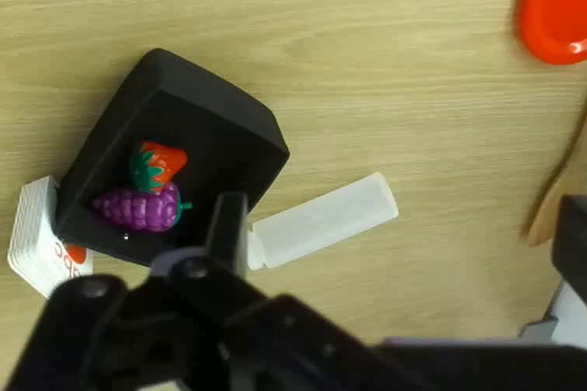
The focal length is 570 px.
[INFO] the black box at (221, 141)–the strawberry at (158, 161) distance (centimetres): 7.4
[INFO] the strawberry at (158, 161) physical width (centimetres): 4.4
